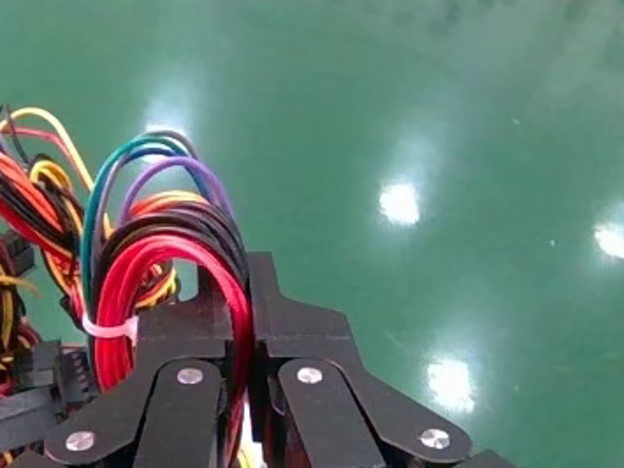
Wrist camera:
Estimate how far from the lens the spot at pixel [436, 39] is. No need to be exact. 9 feet
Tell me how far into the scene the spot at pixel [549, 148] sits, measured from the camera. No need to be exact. 8 feet
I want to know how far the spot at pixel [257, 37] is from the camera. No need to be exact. 8 feet
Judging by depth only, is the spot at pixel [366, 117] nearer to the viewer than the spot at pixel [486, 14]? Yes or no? yes
